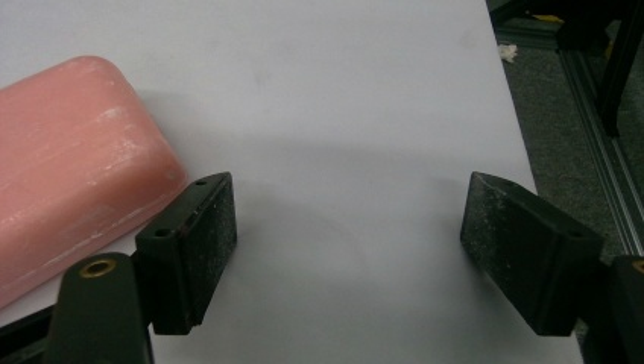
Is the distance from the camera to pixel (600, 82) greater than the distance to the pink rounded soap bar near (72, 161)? yep
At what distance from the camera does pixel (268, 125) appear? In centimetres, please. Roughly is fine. Depth: 13cm.
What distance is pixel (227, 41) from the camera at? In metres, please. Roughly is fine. Estimated at 0.15m.
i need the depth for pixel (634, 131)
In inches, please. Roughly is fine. 42in, roughly.
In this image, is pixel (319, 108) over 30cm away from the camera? nope
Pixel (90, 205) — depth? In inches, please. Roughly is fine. Depth: 3in.
